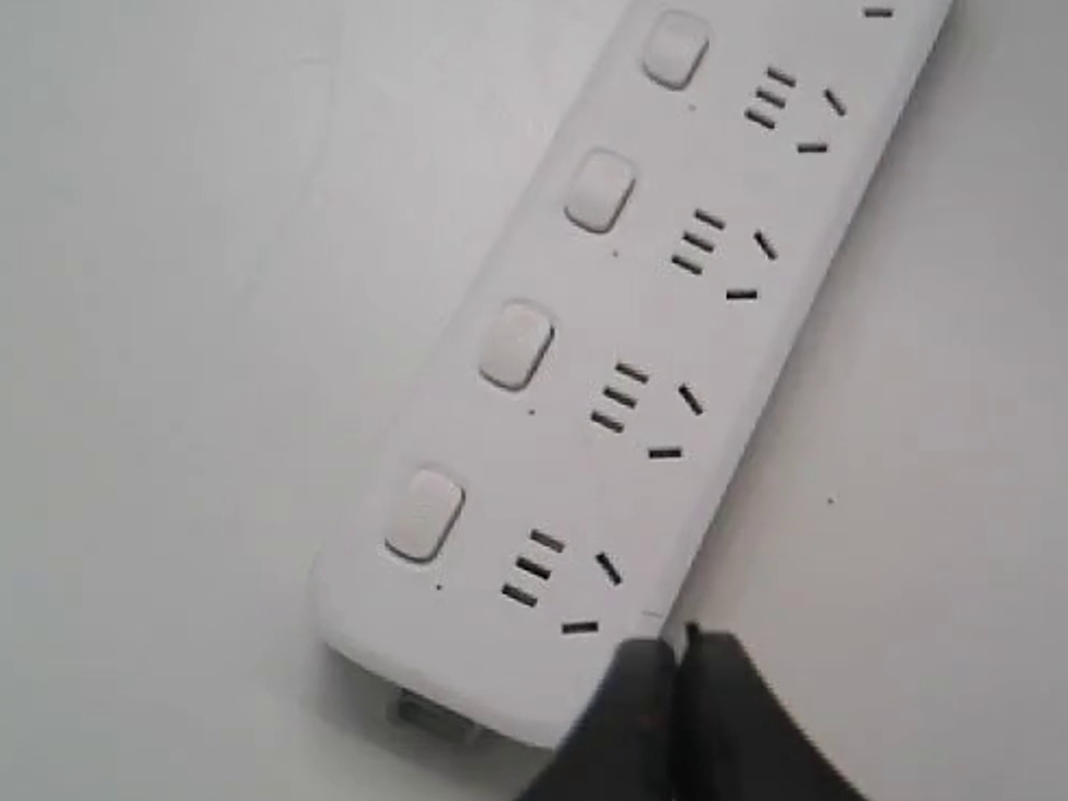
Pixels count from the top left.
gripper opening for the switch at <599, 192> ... 1.3 cm.
